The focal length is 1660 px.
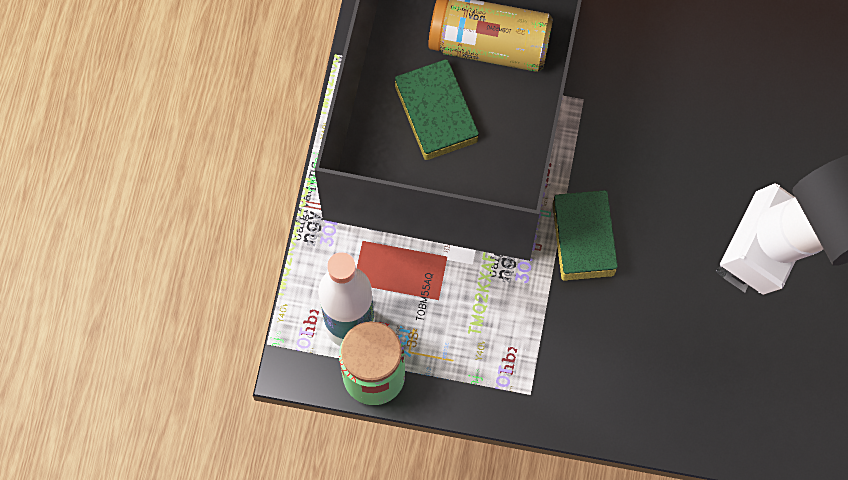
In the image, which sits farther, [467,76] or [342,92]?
[467,76]

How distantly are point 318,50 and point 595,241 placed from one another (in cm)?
119.5

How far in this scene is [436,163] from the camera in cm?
206.7

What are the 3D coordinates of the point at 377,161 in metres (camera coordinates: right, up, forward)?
(-0.058, 0.098, 2.068)

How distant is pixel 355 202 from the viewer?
6.429 ft

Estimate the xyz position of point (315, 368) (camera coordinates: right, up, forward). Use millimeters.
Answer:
(-130, -154, 1987)

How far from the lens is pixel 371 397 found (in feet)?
6.33

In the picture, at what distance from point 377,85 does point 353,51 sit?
11.8 centimetres

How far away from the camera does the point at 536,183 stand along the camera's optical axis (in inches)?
81.04

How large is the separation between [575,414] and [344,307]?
32.2cm

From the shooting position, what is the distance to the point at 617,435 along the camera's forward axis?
1961 millimetres

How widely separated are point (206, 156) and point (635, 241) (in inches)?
46.26

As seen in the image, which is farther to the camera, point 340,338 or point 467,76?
point 467,76

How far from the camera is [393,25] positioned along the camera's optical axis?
6.981ft

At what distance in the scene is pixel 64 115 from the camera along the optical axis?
9.936 feet

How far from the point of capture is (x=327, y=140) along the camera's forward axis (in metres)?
1.92

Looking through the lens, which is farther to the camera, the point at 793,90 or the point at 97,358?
the point at 97,358

